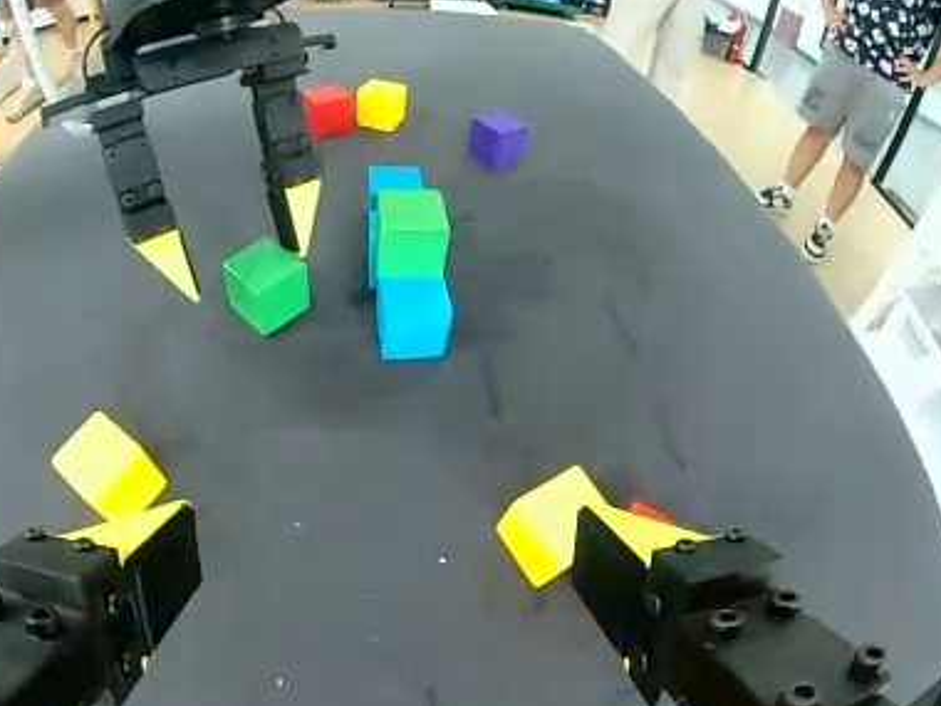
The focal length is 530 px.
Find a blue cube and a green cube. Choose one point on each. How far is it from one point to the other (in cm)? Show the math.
Blue cube: at (414, 305), depth: about 22.7 cm
Green cube: at (266, 276), depth: about 23.5 cm
Offset across the image: about 7.0 cm
Depth offset = 23.5 - 22.7 = 0.8 cm
Straight-line distance = sqrt(offset across the image^2 + depth offset^2) = sqrt(7.0^2 + 0.8^2) = 7.0 cm
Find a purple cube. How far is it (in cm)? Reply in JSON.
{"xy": [501, 132], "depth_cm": 34.3}
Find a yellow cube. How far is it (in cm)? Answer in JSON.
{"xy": [100, 461], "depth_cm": 16.7}
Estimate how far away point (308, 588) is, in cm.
17.3
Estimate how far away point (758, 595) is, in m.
0.06
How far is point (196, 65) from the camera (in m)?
0.18
